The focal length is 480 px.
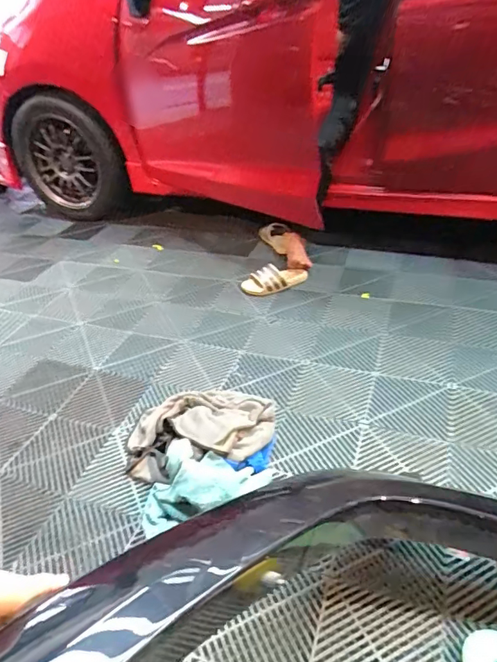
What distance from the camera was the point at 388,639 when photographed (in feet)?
2.578

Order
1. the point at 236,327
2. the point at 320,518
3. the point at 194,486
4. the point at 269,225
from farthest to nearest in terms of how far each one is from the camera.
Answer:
1. the point at 269,225
2. the point at 236,327
3. the point at 194,486
4. the point at 320,518

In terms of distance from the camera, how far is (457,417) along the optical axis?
1.155m

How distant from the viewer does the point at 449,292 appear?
159.3cm

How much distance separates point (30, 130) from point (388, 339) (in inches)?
77.10

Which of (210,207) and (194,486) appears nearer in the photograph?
(194,486)

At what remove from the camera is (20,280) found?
6.128 ft

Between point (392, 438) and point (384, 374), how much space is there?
229 mm

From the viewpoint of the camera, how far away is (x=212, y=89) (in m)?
2.593

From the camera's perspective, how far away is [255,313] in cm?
160.0

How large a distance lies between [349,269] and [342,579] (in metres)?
1.129

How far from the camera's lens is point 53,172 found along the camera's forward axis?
2271 millimetres

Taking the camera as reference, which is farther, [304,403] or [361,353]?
[361,353]

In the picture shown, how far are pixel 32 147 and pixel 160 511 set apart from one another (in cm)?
195.1

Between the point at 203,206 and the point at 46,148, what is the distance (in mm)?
787

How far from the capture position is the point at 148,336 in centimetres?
154.7

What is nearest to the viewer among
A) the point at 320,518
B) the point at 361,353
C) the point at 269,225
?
the point at 320,518

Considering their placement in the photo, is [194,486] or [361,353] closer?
[194,486]

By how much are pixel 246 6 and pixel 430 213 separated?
0.962 metres

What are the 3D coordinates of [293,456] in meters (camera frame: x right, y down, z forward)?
(0.102, 0.287, 1.095)

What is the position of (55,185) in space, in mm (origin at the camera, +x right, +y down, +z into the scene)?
(-925, -701, 2299)

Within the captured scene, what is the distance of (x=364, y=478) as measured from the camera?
2.603 ft

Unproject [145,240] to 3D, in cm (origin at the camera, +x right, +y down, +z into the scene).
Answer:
(-46.0, -40.3, 214.0)
